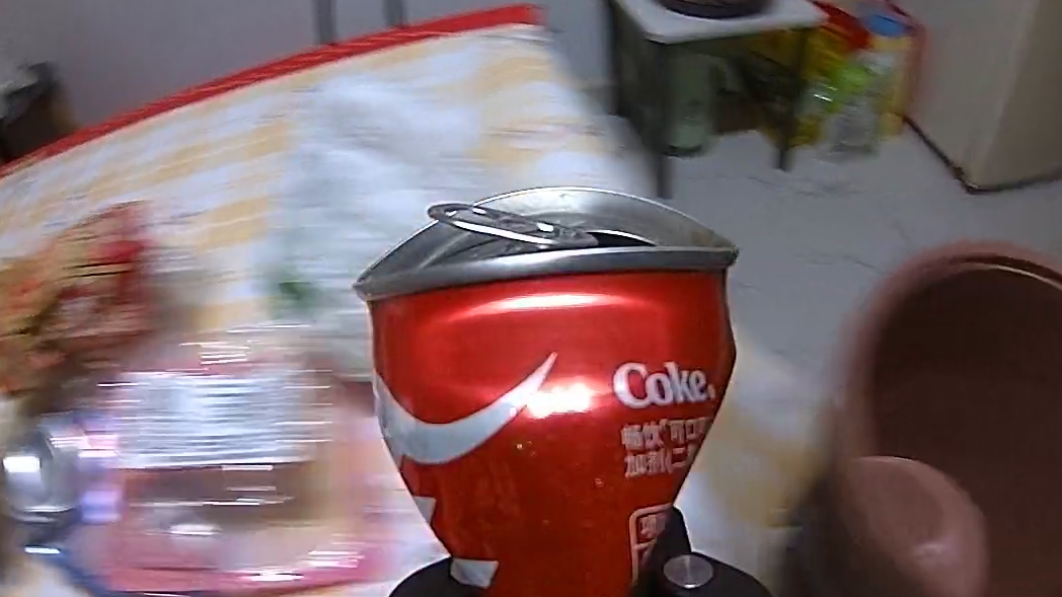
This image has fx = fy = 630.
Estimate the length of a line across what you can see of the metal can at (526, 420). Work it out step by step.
Real size ≈ 4.1 cm
Edge pixels: (373, 358), (681, 484)
Apparent size = sqrt((681 - 373)^2 + (484 - 358)^2) = 333 px
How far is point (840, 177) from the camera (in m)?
1.42
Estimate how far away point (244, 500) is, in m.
0.25
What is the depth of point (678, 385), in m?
0.07
